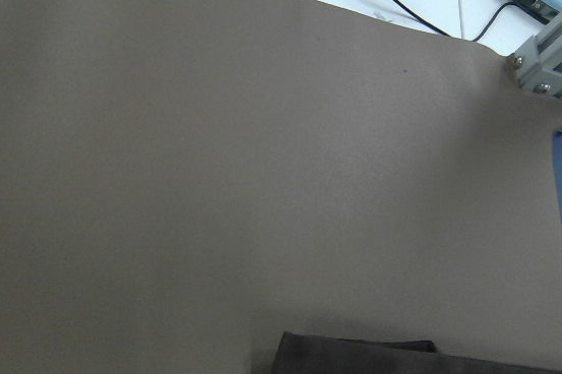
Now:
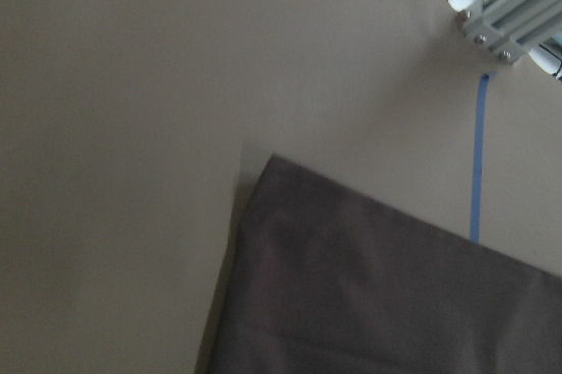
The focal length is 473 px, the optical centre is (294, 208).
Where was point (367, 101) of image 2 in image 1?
[406, 211]
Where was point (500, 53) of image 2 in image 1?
out of view
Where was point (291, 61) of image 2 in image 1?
[297, 187]
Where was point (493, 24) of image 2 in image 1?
[556, 68]
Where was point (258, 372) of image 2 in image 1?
out of view
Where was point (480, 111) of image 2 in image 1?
[560, 180]
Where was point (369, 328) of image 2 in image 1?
out of view
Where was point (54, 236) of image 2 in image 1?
out of view
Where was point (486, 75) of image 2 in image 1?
[559, 131]
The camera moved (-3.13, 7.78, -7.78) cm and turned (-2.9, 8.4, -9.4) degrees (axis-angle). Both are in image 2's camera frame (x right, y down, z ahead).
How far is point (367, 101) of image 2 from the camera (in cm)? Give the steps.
In image 1: (406, 211)
Lens distortion: small
Without the rotation = (406, 211) rotated by (2.9, -8.4, 9.4) degrees = (335, 200)
Parallax in y = 200 - 101 = 99 px
Pixels from centre = 200 - 208 = -8 px
Depth = (focal length * move down - pixels from centre * move ahead) / parallax = (473 * 7.78 - (-8) * (-7.78)) / 99 = (3679.94 - 62.24) / 99 = 3617.7 / 99 = 36.5 cm
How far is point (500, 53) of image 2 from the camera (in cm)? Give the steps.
In image 1: out of view, so can't triangulate
Depth by eye ≈ 45.1 cm
